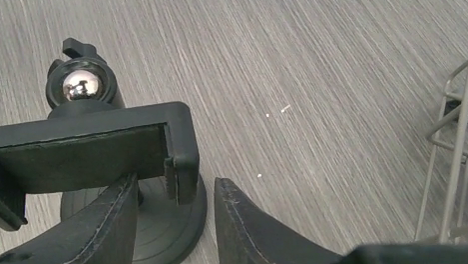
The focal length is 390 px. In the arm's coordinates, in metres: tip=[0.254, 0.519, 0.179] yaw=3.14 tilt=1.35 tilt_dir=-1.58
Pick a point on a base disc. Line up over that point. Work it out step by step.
Base disc: pixel (170, 228)
Where the gripper would land: (173, 187)
Offset right in the image ≈ -0.005 m
Offset up in the image ≈ 0.021 m (measured in the arm's xy plane; from this camera angle, the point appears below the landing spot)
Image right, in the arm's axes = (cos(yaw), sin(yaw)) = (cos(3.14), sin(3.14)) = (-1.000, 0.002)
Image up, in the arm's axes = (-sin(yaw), cos(yaw)) = (-0.002, -1.000)
Move = offset right × image right + offset up × image up = -0.005 × (-1.000, 0.002) + 0.021 × (-0.002, -1.000) = (0.005, -0.021) m
Goal = tip + move = (0.254, 0.519) + (0.005, -0.021) = (0.259, 0.498) m
Length of the move = √(0.005² + (-0.021)²) = 0.022 m
Lined up to begin with (within 0.02 m)? 0.022 ≥ 0.02, so no
